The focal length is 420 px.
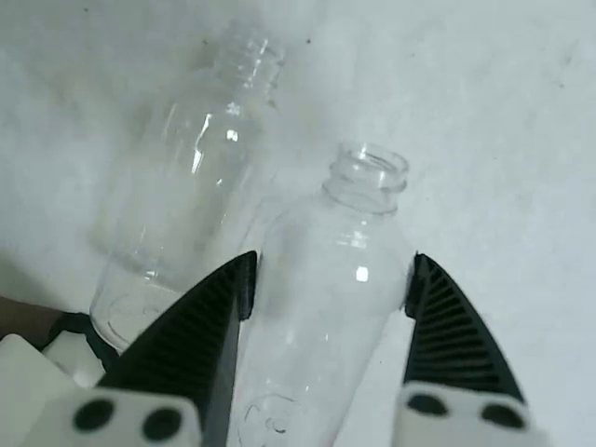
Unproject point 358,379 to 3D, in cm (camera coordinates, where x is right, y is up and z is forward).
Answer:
(2.8, -8.2, 22.0)

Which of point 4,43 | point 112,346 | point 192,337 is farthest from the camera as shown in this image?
point 112,346

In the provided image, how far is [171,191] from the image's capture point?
170mm

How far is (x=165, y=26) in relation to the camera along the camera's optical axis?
14.8cm

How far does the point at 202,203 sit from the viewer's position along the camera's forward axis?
173 mm

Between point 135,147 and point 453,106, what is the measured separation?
12.5 centimetres

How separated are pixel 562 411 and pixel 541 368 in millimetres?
38

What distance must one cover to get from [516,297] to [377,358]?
2.98 inches

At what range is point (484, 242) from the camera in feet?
0.63

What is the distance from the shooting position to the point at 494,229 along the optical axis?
0.619ft

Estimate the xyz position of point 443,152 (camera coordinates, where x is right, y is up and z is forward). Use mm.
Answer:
(56, 29, 172)

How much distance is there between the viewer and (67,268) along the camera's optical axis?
0.598 feet

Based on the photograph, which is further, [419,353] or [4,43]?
[4,43]

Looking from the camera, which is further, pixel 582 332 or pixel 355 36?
pixel 582 332

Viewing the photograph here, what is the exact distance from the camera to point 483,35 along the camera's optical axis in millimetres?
156

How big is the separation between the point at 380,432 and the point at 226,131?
194mm

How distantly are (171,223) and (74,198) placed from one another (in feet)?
0.13

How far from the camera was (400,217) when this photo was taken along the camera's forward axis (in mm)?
183

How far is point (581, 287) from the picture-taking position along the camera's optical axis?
20.5cm

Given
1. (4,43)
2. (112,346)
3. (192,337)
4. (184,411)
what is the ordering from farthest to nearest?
1. (112,346)
2. (4,43)
3. (192,337)
4. (184,411)

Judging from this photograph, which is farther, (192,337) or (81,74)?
(81,74)

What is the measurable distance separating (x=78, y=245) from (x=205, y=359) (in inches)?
4.52

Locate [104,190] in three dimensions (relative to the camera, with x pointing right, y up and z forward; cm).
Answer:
(-8.1, 1.3, 16.9)
